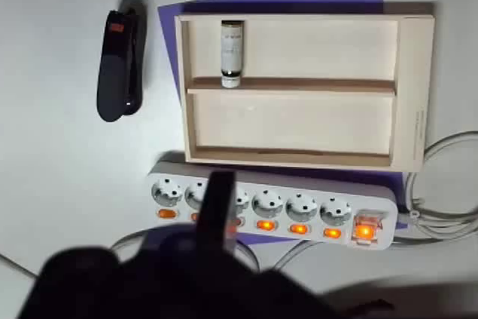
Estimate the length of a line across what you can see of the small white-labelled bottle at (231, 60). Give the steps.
True span ~ 7.8 cm
Edge pixels: (231, 20), (231, 87)
Apparent span = 87 - 20 = 67 px
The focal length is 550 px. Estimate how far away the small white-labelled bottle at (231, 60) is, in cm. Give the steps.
Depth = focal length * true span / apparent span = 550 * 7.8 / 67 = 64.0 cm
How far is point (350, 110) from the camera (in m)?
0.661
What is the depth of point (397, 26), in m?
0.615
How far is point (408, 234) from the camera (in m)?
0.722
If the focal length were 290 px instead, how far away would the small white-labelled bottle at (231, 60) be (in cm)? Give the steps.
Depth = focal length * true span / apparent span = 290 * 7.8 / 67 = 33.8 cm
